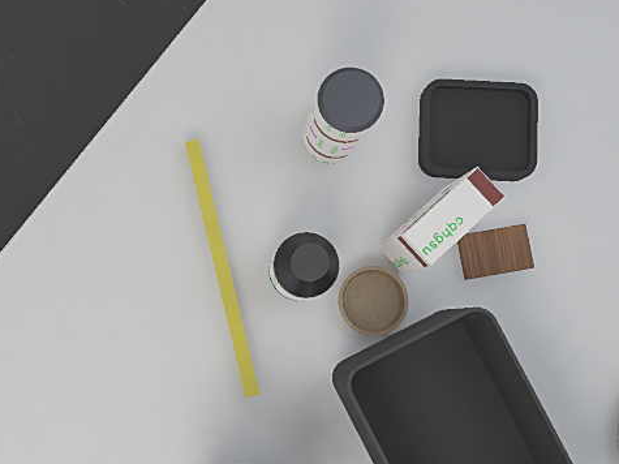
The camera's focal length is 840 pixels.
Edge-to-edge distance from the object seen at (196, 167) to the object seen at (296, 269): 3.4 centimetres
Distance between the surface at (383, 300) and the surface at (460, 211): 13.4 centimetres
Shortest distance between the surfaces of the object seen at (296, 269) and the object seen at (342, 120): 7.7 centimetres
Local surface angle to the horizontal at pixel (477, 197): 0 deg
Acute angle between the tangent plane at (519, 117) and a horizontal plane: 0 deg
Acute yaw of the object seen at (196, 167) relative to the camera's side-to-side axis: 76 deg
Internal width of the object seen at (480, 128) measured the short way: 7.8 centimetres
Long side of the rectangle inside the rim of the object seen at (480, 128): 9.4 centimetres
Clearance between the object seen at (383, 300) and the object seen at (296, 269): 1.3 centimetres
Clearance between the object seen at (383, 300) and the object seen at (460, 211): 0.8 centimetres
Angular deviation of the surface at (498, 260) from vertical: 90 deg
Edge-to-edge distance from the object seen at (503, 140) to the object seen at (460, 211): 1.0 centimetres
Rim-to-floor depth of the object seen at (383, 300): 1.3 centimetres
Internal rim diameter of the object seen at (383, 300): 5.7 centimetres
